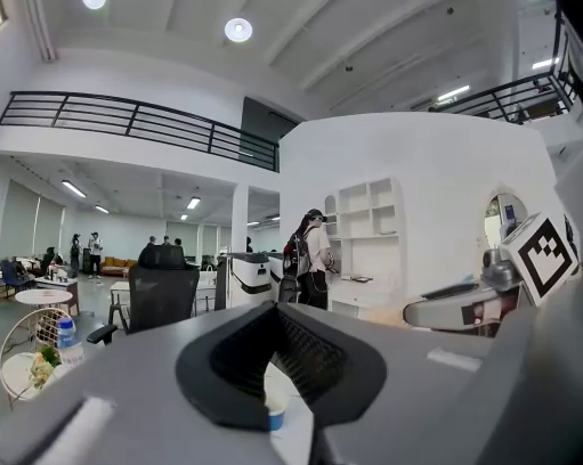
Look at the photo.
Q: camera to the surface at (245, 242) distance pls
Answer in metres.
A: 3.08
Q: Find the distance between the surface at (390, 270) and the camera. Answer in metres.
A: 1.89
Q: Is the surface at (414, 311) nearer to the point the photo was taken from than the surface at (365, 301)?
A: Yes.
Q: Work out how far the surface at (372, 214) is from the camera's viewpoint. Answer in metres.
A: 1.89
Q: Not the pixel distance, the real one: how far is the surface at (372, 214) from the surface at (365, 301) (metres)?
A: 0.95
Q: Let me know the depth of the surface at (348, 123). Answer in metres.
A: 2.42
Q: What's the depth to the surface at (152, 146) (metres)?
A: 2.05
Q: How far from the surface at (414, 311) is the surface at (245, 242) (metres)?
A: 3.08
